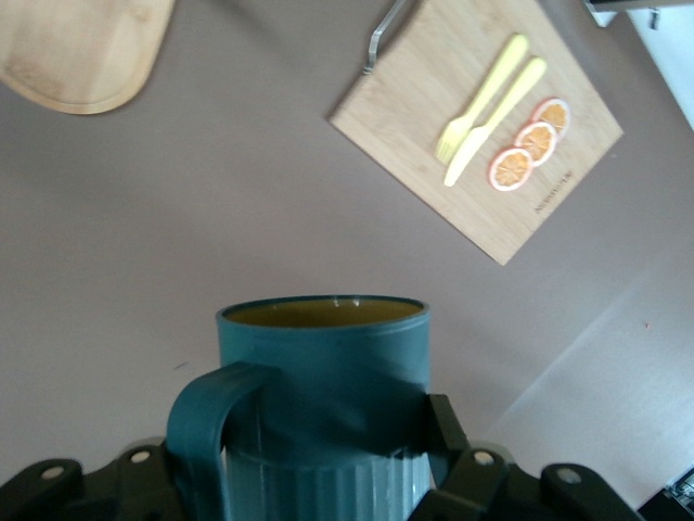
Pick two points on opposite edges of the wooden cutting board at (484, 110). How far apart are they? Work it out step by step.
Real size ≈ 23.6 cm
Edges: (416, 193), (553, 29)
Size in pixels = √((553 - 416)² + (193 - 29)²) = 214 px
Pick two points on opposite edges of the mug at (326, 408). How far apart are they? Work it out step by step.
Real size ≈ 7.6 cm
Edges: (172, 408), (423, 408)
Size in pixels = 423 - 172 = 251 px
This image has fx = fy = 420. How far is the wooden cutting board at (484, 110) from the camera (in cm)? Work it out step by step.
Depth = focal length · real size / size in pixels = 420 · 23.6 / 214 = 46.3 cm
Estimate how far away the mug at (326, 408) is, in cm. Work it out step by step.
Depth = focal length · real size / size in pixels = 420 · 7.6 / 251 = 12.7 cm
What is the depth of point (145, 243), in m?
0.46
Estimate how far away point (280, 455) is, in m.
0.12
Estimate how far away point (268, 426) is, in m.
0.12
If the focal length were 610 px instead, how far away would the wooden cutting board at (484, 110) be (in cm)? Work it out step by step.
Depth = focal length · real size / size in pixels = 610 · 23.6 / 214 = 67.3 cm
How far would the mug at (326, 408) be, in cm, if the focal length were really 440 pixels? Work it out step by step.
Depth = focal length · real size / size in pixels = 440 · 7.6 / 251 = 13.3 cm
